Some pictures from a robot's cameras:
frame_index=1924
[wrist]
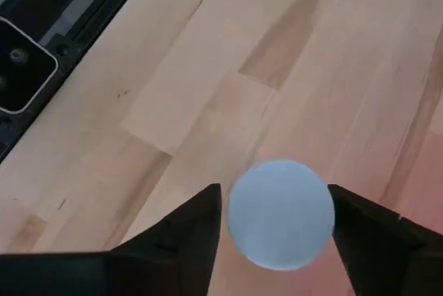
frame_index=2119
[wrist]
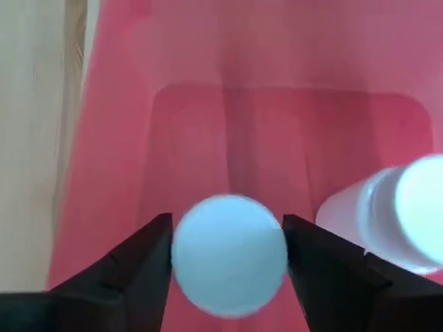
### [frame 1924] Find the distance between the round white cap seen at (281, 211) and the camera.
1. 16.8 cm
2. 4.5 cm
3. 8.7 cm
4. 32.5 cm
3

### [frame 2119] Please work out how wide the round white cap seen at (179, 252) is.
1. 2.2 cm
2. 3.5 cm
2

